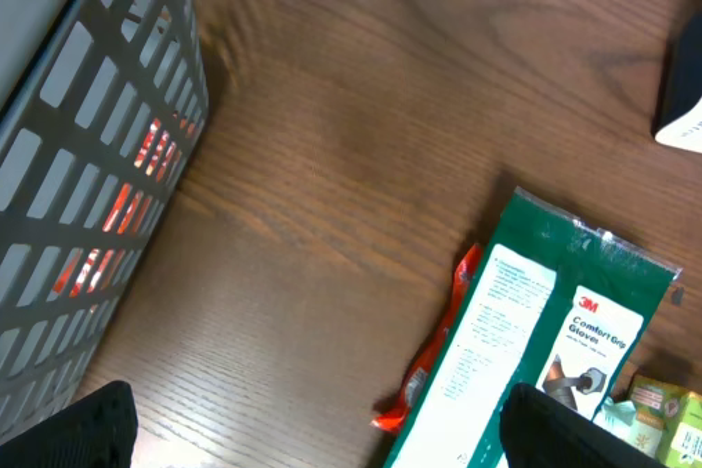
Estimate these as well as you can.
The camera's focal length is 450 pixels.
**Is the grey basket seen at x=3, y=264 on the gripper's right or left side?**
Left.

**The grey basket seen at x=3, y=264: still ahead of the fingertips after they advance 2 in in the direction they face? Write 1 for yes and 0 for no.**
1

